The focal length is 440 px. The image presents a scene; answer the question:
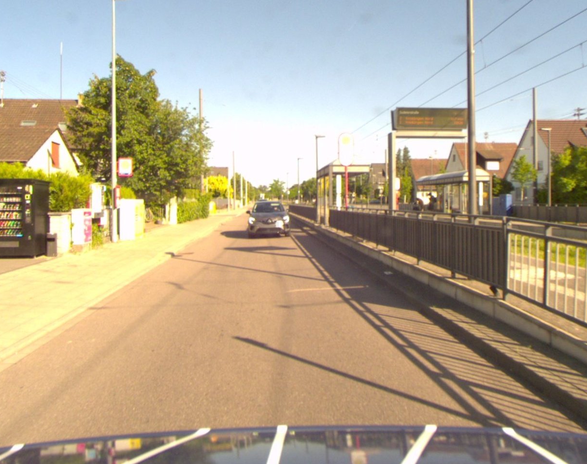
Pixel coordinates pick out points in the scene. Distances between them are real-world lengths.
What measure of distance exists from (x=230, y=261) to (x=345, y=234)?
4.25 metres

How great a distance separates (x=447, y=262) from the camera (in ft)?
21.9

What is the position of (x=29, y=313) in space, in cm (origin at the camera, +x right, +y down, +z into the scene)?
(-403, 123, 668)

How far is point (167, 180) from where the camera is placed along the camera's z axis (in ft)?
80.9

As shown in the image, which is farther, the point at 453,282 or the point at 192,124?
the point at 192,124

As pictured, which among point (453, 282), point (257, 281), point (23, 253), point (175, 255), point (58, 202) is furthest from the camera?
point (175, 255)

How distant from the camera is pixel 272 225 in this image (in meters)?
18.4

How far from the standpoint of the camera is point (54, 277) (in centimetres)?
939

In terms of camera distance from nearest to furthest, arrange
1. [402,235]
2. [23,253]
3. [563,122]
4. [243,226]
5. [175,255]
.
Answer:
[402,235] < [23,253] < [175,255] < [243,226] < [563,122]

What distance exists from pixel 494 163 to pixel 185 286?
6178 cm

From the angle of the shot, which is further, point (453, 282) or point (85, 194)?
point (85, 194)

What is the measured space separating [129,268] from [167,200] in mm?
15240

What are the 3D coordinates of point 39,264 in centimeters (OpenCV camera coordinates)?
(-636, 78, 1086)

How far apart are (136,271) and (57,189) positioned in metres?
3.34

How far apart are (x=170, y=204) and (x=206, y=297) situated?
19268mm

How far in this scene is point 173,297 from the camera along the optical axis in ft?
26.6

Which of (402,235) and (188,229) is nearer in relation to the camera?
(402,235)

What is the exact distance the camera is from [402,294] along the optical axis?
738cm

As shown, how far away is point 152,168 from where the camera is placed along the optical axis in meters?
24.7

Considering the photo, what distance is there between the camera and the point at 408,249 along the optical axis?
8402 mm

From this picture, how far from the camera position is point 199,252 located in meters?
15.1

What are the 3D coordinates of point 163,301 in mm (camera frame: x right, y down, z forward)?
(-2329, 1215, 7814)

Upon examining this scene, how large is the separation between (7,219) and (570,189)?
1391 inches
